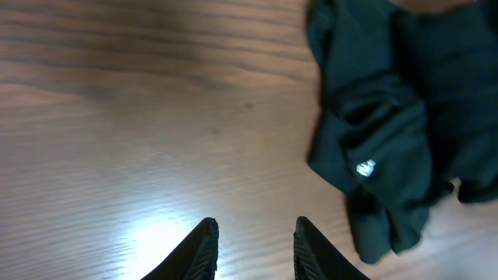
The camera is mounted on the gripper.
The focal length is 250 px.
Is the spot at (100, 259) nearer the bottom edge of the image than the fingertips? Yes.
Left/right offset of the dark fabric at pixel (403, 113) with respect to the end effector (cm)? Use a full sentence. Centering the tool tip on the dark fabric at pixel (403, 113) calls for a sideways translation of 15 centimeters to the right.
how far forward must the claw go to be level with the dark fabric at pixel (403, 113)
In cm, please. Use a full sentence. Measured along the approach axis, the fingertips are short of the dark fabric at pixel (403, 113) by 17 centimeters.
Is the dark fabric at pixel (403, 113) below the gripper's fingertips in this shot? No.
